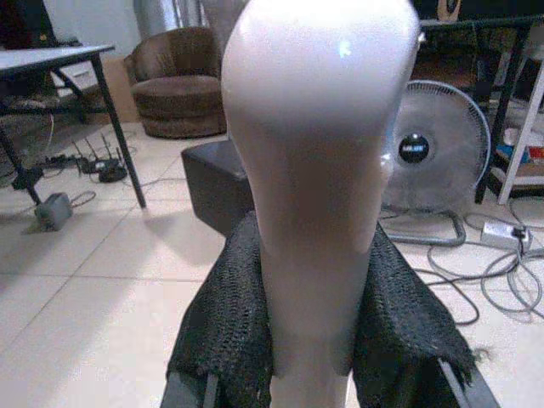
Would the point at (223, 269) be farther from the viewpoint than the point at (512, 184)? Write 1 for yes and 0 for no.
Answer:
0
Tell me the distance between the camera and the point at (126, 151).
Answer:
1.289 metres.
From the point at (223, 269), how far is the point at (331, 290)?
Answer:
0.021 metres.
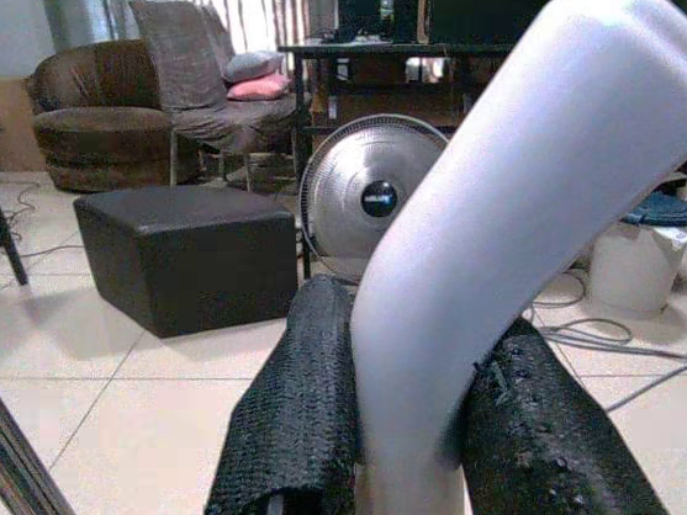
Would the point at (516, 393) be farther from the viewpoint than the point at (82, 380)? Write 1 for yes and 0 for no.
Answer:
0
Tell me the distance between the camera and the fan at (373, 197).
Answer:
1.151 metres.
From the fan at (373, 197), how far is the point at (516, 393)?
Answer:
1.102 metres.
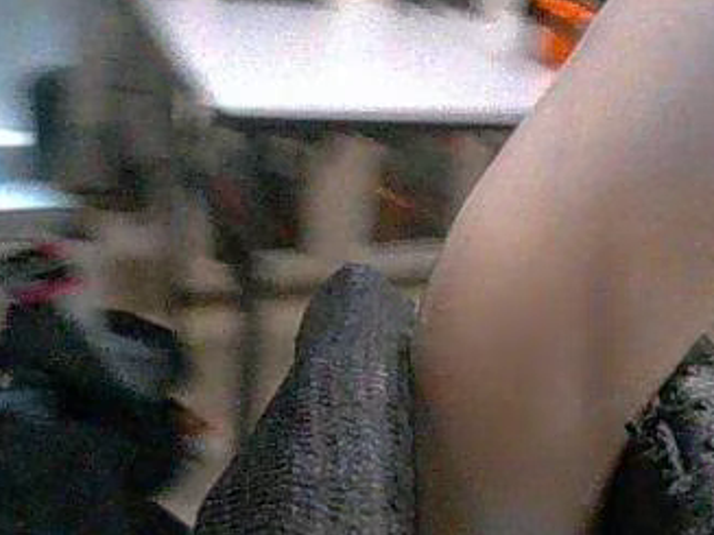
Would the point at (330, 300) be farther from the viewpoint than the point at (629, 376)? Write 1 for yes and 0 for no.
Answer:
1
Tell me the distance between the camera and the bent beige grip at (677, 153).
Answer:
0.062 metres.
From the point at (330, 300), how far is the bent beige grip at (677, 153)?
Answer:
0.044 metres.
